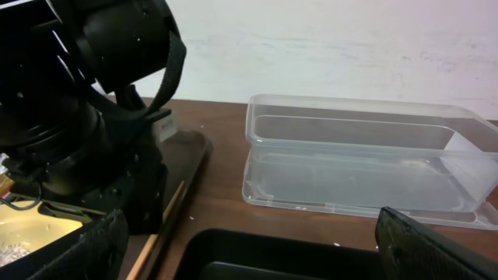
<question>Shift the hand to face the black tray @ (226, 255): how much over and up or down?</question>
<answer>Left by 21 mm, down by 139 mm.</answer>
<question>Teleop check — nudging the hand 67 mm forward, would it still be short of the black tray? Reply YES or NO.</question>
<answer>YES.</answer>
